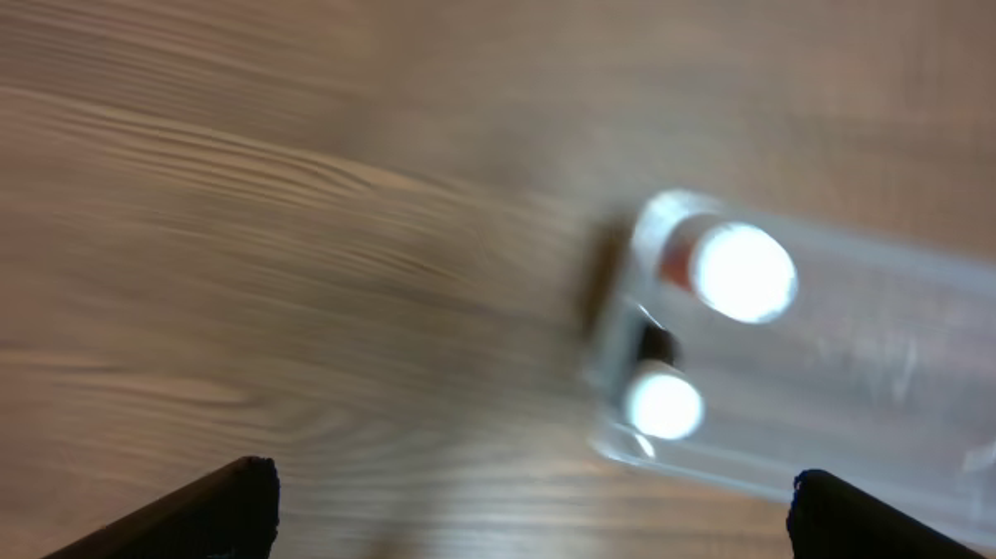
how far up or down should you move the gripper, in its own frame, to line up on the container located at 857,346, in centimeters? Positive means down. 11.2
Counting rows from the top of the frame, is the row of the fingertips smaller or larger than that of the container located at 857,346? larger
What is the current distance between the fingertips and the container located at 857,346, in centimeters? 33.8
